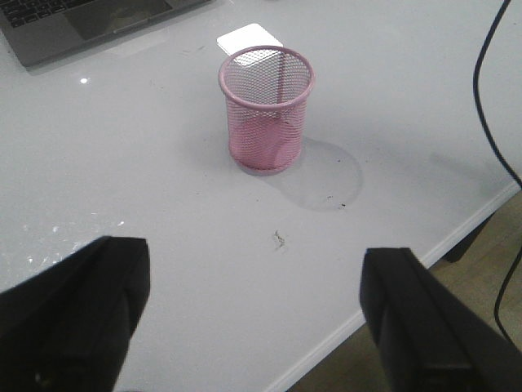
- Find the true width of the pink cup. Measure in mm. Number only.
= 72
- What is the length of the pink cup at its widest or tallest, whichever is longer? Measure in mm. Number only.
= 130
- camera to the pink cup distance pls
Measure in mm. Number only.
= 342
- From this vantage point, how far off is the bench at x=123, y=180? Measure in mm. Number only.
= 416
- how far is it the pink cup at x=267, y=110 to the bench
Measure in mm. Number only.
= 176
